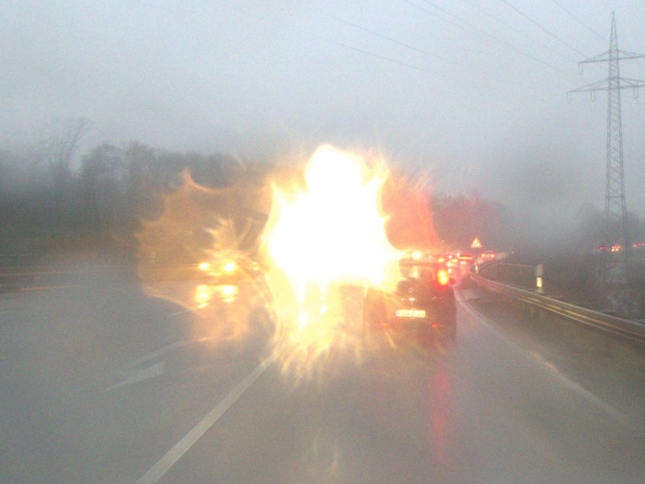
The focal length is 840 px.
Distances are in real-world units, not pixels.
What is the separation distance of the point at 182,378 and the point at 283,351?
275 centimetres

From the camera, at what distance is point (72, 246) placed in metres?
33.5

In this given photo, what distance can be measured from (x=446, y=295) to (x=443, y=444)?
693cm

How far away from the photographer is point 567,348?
509 inches

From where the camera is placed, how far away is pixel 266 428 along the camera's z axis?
7464mm

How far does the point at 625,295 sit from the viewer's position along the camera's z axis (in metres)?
22.9

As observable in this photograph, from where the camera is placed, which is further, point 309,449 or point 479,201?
point 479,201

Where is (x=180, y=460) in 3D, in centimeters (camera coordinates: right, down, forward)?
(-103, 151, 621)

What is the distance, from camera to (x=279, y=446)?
6.70 meters

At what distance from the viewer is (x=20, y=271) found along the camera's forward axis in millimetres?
30190

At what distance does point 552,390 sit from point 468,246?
4348 cm

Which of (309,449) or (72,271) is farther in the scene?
(72,271)

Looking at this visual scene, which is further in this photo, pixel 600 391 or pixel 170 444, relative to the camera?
pixel 600 391

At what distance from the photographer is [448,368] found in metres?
13.4

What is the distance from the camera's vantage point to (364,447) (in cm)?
671

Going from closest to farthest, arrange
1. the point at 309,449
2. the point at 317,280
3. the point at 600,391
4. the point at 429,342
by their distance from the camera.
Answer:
the point at 309,449 < the point at 600,391 < the point at 429,342 < the point at 317,280

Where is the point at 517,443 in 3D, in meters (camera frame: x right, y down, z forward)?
(1.60, 1.58, 6.78)

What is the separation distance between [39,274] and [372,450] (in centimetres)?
2671

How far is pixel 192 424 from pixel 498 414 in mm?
2808

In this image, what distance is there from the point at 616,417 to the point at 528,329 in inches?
350

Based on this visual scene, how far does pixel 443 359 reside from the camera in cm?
1334

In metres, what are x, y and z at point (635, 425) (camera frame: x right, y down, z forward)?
(2.97, 1.67, 7.78)

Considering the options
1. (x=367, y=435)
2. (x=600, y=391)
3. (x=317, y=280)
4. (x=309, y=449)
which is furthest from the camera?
(x=317, y=280)
